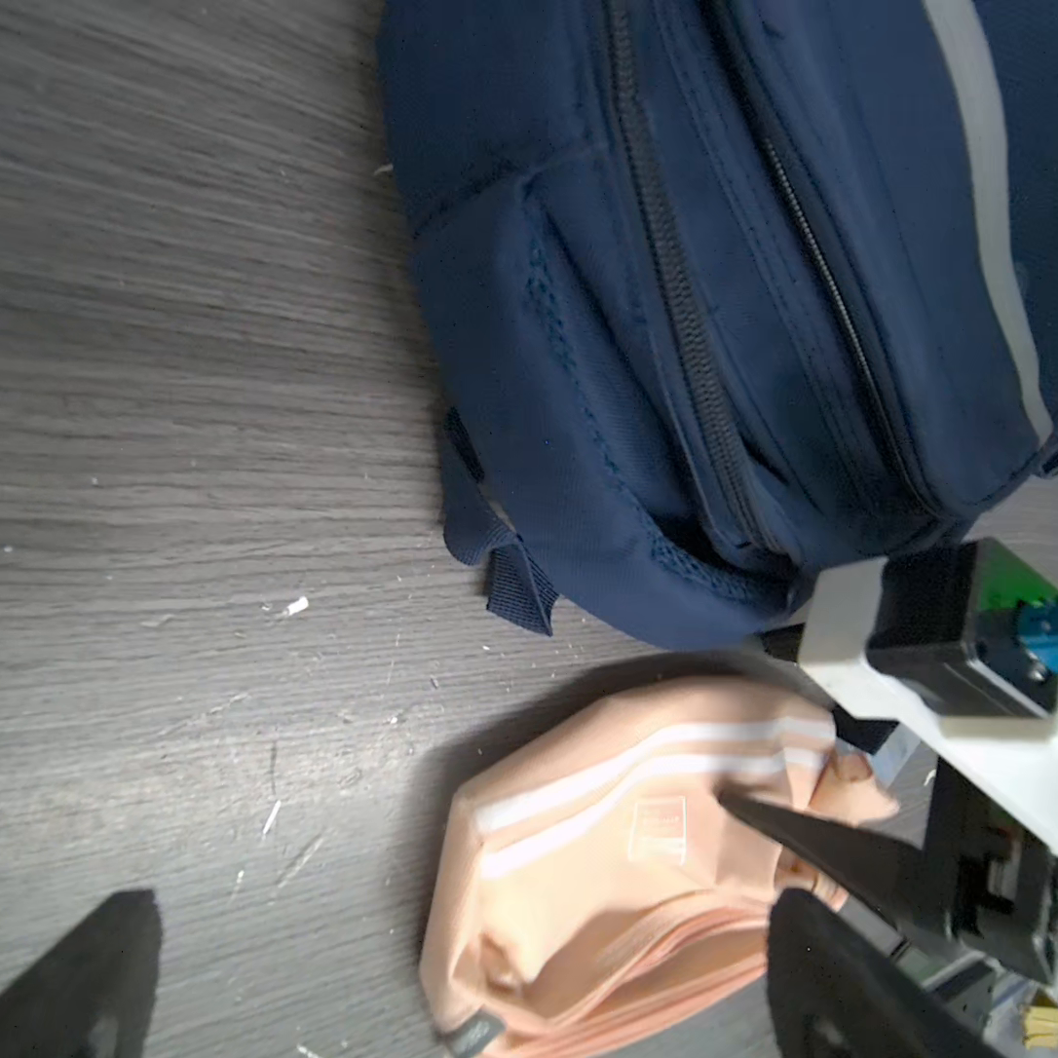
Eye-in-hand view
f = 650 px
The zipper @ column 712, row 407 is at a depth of 0.14 metres.
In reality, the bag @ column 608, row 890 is 0.18 metres wide.
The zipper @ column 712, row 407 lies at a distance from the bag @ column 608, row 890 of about 0.17 metres.
